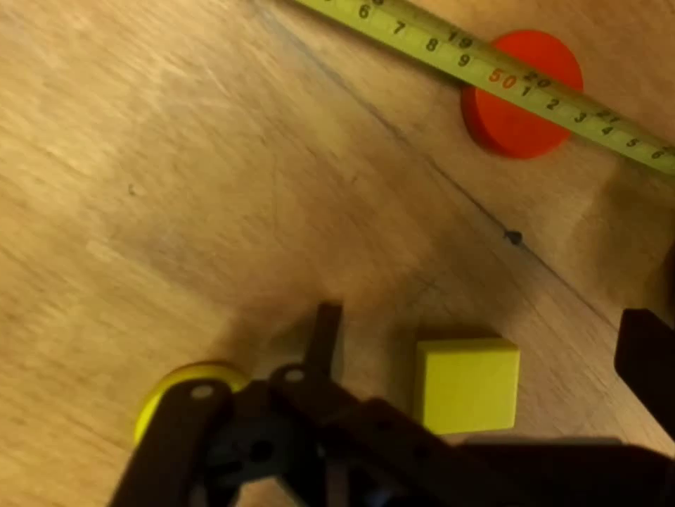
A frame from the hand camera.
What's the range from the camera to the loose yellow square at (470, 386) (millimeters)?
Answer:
The loose yellow square at (470, 386) sits about 161 mm away.
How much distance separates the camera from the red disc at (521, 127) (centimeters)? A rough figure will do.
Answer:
Somewhere near 15 cm.
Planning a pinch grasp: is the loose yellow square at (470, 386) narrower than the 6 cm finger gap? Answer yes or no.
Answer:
yes
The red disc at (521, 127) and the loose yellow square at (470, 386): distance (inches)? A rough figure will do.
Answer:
It's about 3 in.
